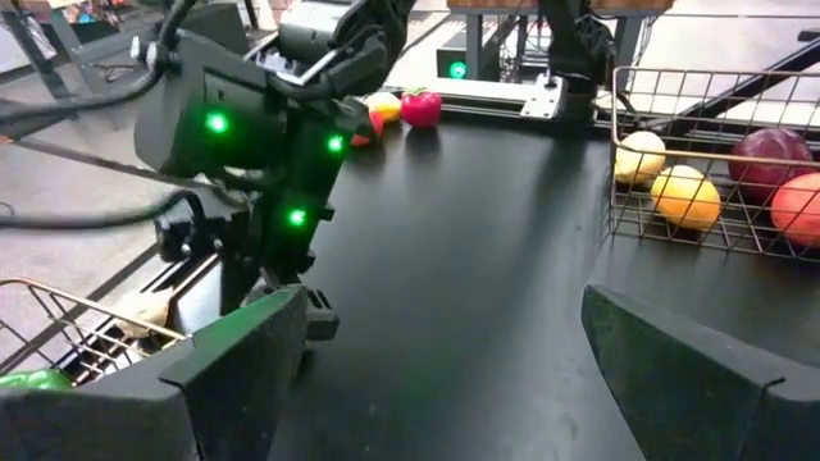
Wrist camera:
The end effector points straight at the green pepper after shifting 29.2 centimeters to the left and 15.6 centimeters down.
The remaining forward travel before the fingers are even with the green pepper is 16.4 centimeters.
